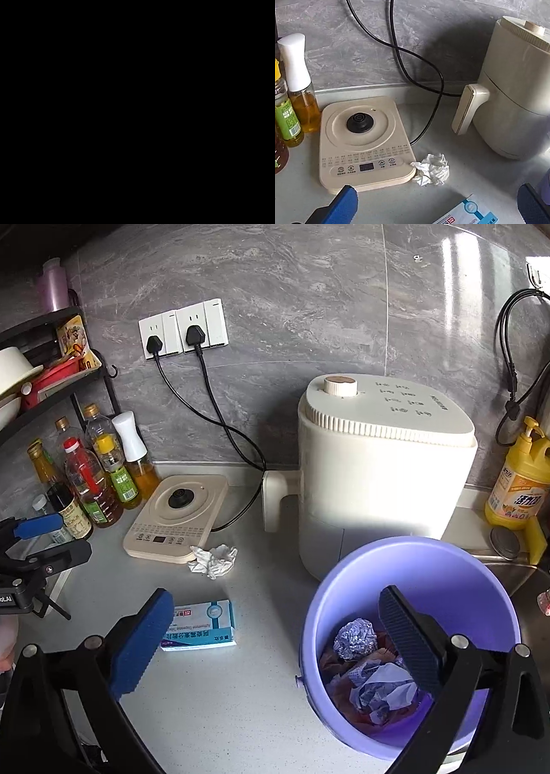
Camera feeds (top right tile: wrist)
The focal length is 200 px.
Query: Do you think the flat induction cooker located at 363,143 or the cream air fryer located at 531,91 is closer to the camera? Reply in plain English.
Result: Of the flat induction cooker located at 363,143 and the cream air fryer located at 531,91, the camera is closer to the cream air fryer.
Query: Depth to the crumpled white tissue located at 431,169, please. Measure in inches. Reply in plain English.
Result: From where the picture was taken, the crumpled white tissue located at 431,169 is about 13.1 in away.
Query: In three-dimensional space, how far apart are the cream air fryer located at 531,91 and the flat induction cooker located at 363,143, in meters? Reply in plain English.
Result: Between the cream air fryer located at 531,91 and the flat induction cooker located at 363,143, the distance is 0.304 m.
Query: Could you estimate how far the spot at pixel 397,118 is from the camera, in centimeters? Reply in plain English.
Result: Looking through the camera, the spot at pixel 397,118 is about 41.6 cm away.
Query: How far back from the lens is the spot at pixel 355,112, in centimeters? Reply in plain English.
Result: From the viewpoint of this photo, the spot at pixel 355,112 is 41.9 cm away.
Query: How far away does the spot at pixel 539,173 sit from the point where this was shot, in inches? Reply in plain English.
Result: Seen from the camera, the spot at pixel 539,173 lies at a depth of 13.9 in.
